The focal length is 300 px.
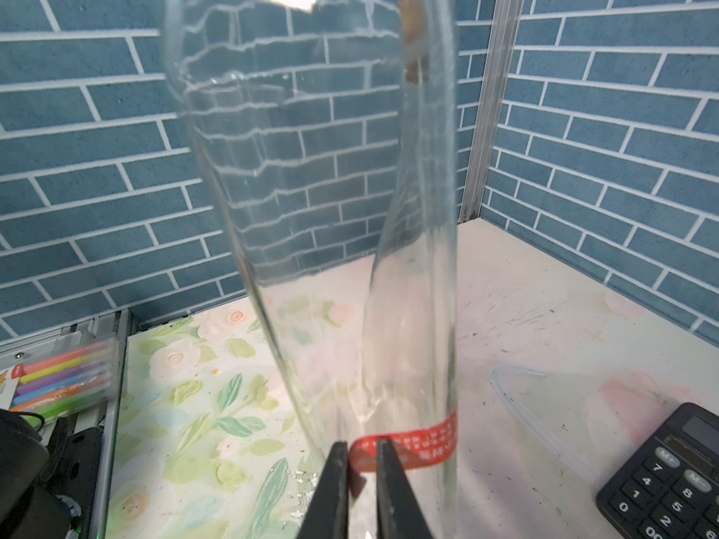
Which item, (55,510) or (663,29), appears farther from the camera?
(663,29)

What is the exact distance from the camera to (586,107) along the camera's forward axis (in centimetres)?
51.0

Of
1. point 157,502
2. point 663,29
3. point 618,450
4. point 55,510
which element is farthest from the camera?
point 663,29

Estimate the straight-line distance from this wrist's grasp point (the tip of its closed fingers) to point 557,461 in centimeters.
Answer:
31.8

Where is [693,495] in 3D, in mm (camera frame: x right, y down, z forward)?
(292, 184, 262)

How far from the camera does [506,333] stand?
440 mm

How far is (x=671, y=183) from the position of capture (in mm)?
444

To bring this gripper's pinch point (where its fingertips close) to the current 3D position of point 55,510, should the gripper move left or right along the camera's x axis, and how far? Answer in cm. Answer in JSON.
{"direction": "left", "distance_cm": 25.2}

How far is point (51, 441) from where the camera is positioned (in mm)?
301

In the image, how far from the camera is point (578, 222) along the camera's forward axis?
569mm

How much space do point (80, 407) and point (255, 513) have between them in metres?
0.250

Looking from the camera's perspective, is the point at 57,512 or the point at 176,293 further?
the point at 176,293

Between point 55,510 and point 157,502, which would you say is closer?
point 55,510

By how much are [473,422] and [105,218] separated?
0.535 m

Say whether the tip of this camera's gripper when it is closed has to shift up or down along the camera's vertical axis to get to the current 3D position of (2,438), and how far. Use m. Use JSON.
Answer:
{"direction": "down", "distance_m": 0.054}

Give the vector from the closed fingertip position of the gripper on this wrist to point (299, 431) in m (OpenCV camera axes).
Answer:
(-0.066, 0.115, 0.238)

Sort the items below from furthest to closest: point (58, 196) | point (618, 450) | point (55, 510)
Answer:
1. point (58, 196)
2. point (618, 450)
3. point (55, 510)

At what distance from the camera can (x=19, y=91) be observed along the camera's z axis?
1.079 feet

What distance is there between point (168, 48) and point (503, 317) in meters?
0.545

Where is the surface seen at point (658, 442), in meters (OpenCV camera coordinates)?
(0.292, 0.158, 0.295)

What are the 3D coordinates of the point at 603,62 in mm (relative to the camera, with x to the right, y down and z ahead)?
(370, -294, 476)

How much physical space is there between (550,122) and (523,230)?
202mm

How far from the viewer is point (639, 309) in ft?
1.553

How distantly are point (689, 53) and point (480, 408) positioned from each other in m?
0.493

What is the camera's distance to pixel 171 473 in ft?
0.979

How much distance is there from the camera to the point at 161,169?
419 millimetres

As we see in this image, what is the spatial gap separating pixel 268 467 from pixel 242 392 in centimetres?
9.7
